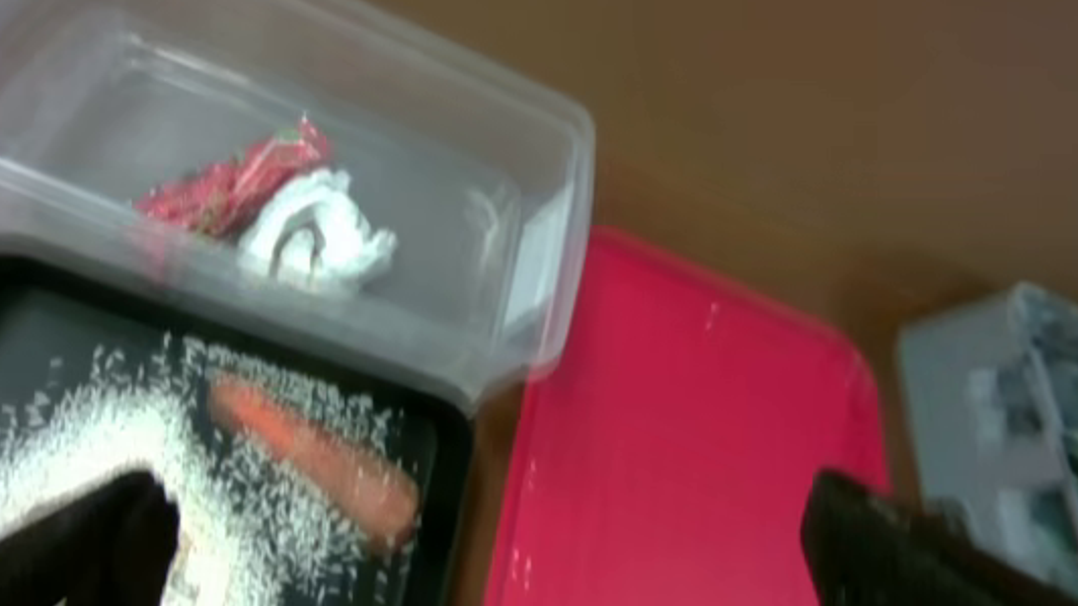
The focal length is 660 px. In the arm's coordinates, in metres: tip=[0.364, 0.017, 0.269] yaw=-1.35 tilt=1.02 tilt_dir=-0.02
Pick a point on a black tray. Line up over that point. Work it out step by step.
Black tray: at (13, 307)
Spot straight below the gripper: (278, 597)
Error right in the image ≈ -0.155 m
Error up in the image ≈ 0.131 m
Image right, in the arm's axes = (cos(yaw), sin(yaw)) = (cos(-1.35), sin(-1.35)) = (0.219, -0.976)
Image up, in the arm's axes = (-sin(yaw), cos(yaw)) = (0.976, 0.219)
Move = error right × image right + error up × image up = -0.155 × (0.219, -0.976) + 0.131 × (0.976, 0.219) = (0.094, 0.180) m
New position = tip + move = (0.364, 0.017) + (0.094, 0.180) = (0.458, 0.197) m
Length of the move = √(0.094² + 0.180²) = 0.203 m
Lined up before moving (within 0.02 m)? 0.203 ≥ 0.02, so no
